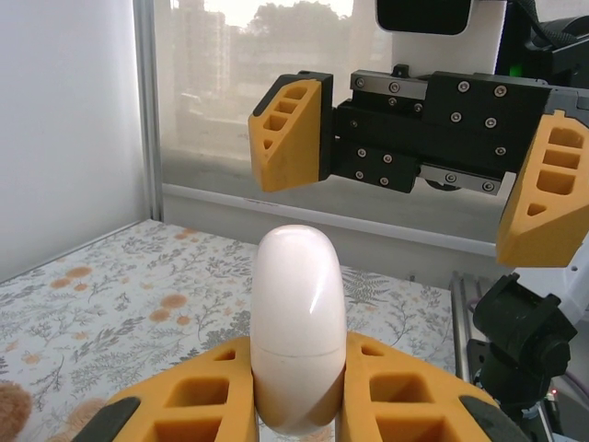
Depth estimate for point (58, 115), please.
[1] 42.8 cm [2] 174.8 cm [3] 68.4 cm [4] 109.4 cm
3
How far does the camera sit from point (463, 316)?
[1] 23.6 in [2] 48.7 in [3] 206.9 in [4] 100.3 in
1
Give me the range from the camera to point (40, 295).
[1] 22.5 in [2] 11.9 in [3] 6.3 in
1
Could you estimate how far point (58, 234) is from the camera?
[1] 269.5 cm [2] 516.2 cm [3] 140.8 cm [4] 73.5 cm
4
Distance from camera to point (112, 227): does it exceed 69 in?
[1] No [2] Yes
1
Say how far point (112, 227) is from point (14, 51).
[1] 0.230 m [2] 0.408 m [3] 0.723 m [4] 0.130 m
2
